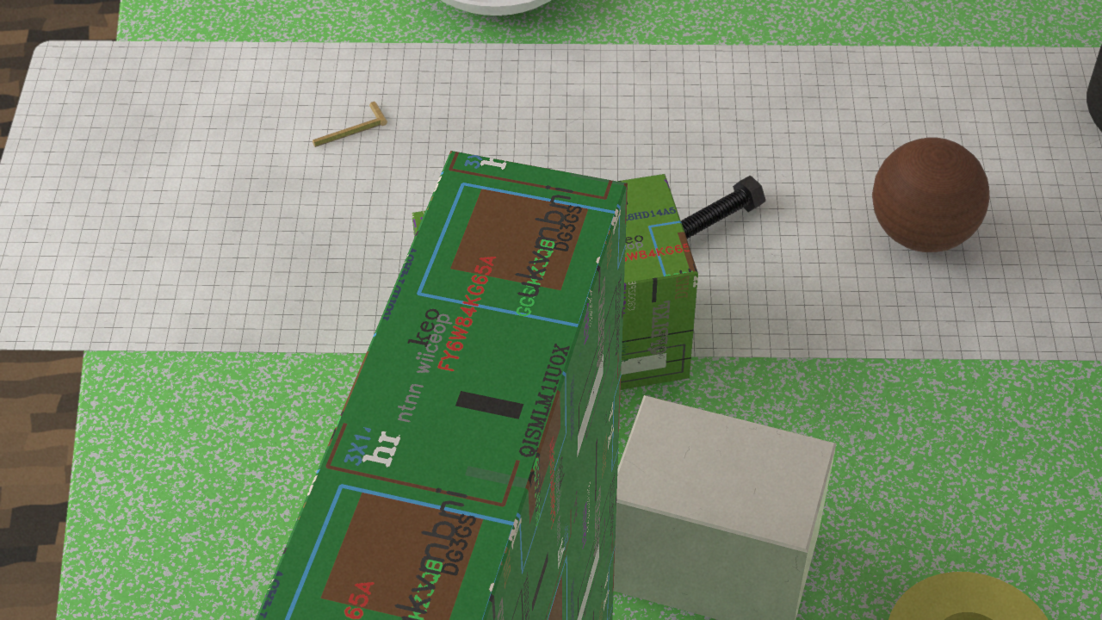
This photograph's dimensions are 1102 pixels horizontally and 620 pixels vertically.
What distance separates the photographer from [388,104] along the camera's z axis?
0.954 metres

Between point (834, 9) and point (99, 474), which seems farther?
point (834, 9)

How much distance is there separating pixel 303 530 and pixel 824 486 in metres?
0.315

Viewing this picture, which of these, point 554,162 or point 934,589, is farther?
point 554,162

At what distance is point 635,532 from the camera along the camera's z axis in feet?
2.364

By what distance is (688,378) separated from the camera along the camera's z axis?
32.83 inches

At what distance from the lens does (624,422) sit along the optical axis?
0.820 metres

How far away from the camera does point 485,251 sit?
507 millimetres

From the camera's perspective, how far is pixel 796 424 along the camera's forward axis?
81.8 cm

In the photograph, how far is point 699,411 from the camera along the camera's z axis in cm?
73.5

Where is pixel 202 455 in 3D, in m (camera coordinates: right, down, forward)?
(-0.160, 0.067, 0.811)

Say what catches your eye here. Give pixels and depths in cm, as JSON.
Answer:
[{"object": "hex key", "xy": [354, 128], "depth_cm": 93.7}, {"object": "block", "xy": [717, 512], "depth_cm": 70.3}]

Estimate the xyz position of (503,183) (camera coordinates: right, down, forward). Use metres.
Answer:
(-0.014, -0.038, 0.524)

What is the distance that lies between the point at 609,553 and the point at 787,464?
0.302ft

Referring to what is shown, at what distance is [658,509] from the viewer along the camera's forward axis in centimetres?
70.4

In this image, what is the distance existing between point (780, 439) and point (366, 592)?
1.054ft

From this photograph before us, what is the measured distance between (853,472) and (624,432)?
106mm
